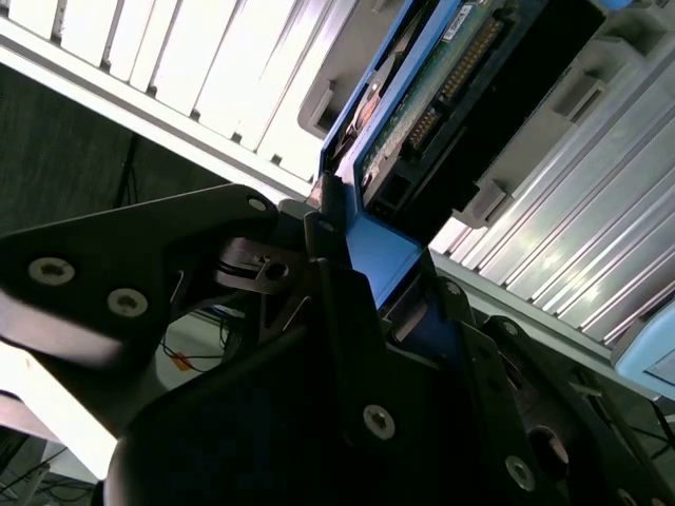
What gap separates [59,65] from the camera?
343 mm

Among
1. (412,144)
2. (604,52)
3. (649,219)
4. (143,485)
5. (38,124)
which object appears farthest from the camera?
(38,124)

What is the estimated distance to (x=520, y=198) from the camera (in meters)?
0.400

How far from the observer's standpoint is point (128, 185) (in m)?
1.107

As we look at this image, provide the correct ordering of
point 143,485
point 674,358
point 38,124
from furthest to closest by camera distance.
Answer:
point 38,124, point 674,358, point 143,485

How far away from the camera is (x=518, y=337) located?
0.120 meters

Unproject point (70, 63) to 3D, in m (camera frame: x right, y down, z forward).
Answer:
(-0.219, -0.154, 0.340)

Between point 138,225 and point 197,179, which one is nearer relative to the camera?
point 138,225

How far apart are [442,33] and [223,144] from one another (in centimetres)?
27.5

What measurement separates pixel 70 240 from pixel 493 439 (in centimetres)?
8.3

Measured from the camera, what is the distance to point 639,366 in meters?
0.457

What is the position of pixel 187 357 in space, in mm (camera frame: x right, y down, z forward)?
(-511, 368, 1427)

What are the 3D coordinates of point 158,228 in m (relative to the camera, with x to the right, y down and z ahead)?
(-0.037, -0.005, 0.086)

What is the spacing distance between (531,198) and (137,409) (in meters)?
0.406

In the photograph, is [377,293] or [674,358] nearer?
[377,293]

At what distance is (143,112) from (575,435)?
38.8cm

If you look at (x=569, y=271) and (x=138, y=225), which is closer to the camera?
(x=138, y=225)

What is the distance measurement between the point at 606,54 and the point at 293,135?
10.16 inches

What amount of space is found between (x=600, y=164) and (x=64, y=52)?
47.4 cm

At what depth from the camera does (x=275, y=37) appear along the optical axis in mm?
330

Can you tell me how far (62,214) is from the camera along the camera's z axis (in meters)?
1.269

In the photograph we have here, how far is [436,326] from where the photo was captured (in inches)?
4.35

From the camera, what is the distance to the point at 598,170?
384 millimetres
